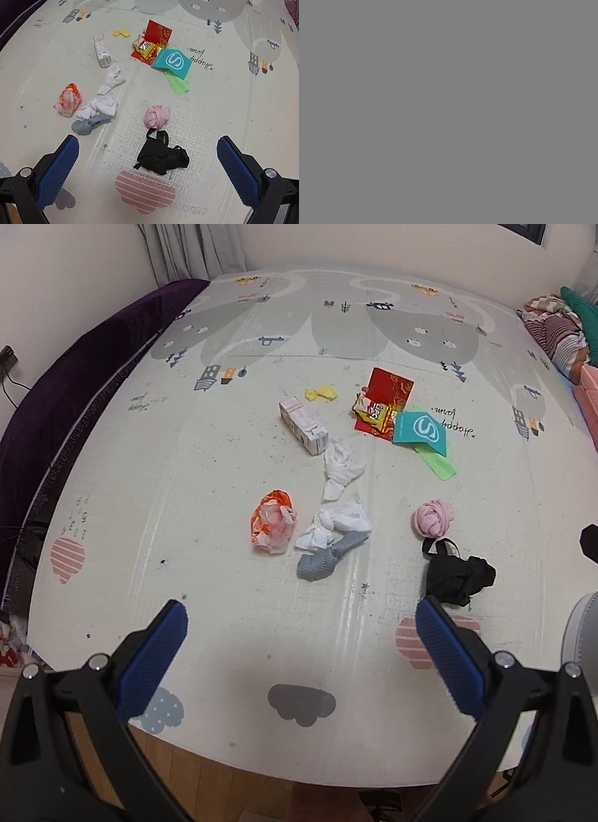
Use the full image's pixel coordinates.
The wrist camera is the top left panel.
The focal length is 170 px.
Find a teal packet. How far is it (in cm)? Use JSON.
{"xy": [171, 62], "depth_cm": 52.7}
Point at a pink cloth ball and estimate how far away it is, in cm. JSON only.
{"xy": [157, 116], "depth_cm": 42.9}
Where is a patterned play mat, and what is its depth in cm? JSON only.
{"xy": [230, 89], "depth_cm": 51.0}
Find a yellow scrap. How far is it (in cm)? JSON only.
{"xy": [121, 32], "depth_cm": 62.5}
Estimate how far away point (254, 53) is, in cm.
57.5
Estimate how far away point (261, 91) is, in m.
0.504
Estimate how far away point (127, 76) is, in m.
0.539
